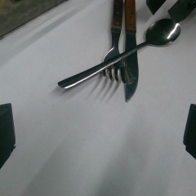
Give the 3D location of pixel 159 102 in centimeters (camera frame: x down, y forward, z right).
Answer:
(0.4, 17.2, 5.8)

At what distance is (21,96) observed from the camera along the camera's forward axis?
151mm

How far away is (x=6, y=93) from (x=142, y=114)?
12.2 cm

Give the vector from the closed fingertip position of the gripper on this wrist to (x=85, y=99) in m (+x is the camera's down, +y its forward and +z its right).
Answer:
(-0.006, 0.046, -0.011)

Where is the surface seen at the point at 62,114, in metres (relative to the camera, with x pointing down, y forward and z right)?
(0.014, 0.147, -0.030)

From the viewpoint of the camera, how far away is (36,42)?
0.648 ft

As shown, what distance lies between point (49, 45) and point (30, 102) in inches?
3.17

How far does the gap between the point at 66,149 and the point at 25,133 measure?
0.034m

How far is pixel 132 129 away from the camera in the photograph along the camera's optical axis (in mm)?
150

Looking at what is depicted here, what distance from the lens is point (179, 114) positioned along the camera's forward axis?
0.552 ft

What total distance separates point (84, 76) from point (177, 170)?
11.1 centimetres

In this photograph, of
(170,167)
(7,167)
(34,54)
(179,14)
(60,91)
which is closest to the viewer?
(7,167)

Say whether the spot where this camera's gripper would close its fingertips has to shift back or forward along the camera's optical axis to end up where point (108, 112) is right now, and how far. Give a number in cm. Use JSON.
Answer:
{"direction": "forward", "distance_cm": 4.2}

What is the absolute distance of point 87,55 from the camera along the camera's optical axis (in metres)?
0.197

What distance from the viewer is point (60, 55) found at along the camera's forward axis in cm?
19.1

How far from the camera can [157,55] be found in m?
0.217

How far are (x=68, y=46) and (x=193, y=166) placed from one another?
0.166 meters

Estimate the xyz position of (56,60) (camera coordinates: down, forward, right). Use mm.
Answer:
(-39, 184, -44)

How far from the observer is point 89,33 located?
22.2 centimetres

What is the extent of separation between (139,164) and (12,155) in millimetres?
92

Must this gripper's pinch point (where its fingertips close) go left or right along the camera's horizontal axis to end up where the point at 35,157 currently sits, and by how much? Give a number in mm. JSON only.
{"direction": "left", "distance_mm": 44}

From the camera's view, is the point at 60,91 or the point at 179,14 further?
the point at 179,14

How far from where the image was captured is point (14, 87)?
0.155m

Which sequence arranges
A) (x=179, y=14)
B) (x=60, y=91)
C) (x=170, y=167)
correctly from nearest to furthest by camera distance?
(x=170, y=167) → (x=60, y=91) → (x=179, y=14)

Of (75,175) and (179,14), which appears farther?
(179,14)

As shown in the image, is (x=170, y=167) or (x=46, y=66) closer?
(x=170, y=167)

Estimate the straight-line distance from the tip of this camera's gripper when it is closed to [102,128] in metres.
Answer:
0.036
